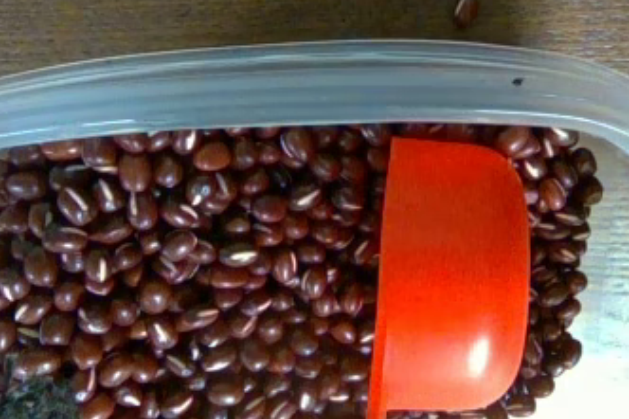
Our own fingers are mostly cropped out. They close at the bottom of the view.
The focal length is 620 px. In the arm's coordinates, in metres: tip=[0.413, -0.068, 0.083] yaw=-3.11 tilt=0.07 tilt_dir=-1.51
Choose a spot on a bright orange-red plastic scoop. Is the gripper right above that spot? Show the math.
Bright orange-red plastic scoop: pixel (455, 226)
Where the gripper would land: (381, 340)
Gap right in the picture ~ 0.014 m
Gap up in the picture ~ 0.019 m
Picture right, in the arm's axes = (cos(yaw), sin(yaw)) = (cos(-3.11), sin(-3.11)) = (-1.000, -0.032)
Picture up, in the arm's axes = (-sin(yaw), cos(yaw)) = (0.032, -1.000)
Move = gap right * picture right + gap up * picture up = 0.014 * (-1.000, -0.032) + 0.019 * (0.032, -1.000) = (-0.013, -0.019) m
Target = tip + move = (0.413, -0.068) + (-0.013, -0.019) = (0.400, -0.087) m
Distance to move = sqrt((-0.013)**2 + (-0.019)**2) = 0.023 m
Lined up (within 0.02 m)? 0.023 >= 0.02, so no
